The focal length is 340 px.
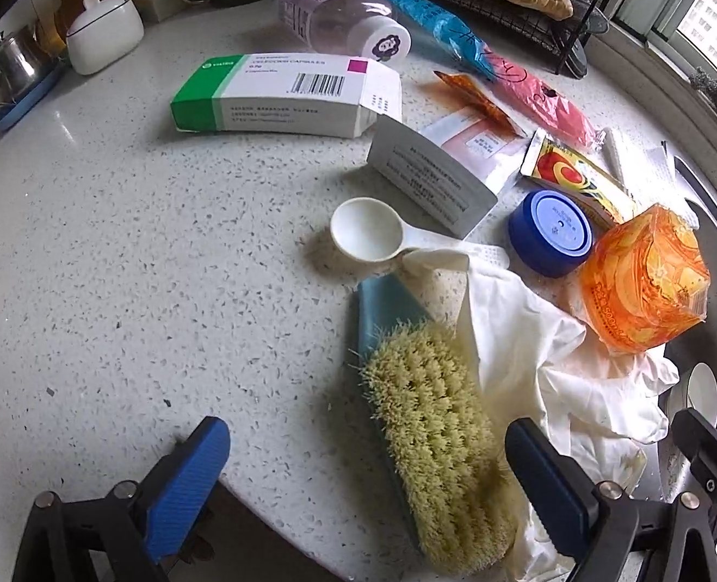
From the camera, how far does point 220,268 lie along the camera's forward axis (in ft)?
0.448

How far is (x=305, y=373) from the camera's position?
0.403 feet

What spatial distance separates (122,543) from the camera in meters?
0.042

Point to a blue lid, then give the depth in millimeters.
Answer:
[550, 232], 135 millimeters

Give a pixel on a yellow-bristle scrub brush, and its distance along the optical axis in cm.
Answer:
(426, 420), 9.4 cm

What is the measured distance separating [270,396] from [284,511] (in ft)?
0.147

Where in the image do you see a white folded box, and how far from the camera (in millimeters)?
(430, 174), 139 millimeters

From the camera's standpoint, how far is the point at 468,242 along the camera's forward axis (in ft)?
0.469

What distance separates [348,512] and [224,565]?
87.7cm

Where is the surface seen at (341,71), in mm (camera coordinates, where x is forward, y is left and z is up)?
(161, 10, 126)

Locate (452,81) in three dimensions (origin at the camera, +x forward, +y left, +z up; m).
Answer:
(0.185, -0.061, 0.142)

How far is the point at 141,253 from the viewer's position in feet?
0.450

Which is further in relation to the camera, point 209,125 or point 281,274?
point 209,125

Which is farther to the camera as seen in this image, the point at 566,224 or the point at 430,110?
the point at 430,110

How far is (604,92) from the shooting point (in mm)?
253

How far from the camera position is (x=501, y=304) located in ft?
0.338

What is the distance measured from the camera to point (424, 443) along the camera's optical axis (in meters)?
0.091

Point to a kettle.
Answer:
(12, 68)

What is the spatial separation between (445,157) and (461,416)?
101 millimetres

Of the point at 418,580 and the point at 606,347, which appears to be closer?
the point at 418,580

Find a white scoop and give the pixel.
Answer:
(369,235)

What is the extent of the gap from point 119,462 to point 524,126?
0.300 m

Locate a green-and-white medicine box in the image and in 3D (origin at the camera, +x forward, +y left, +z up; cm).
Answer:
(283,96), at (14.8, 3.8, 10.1)
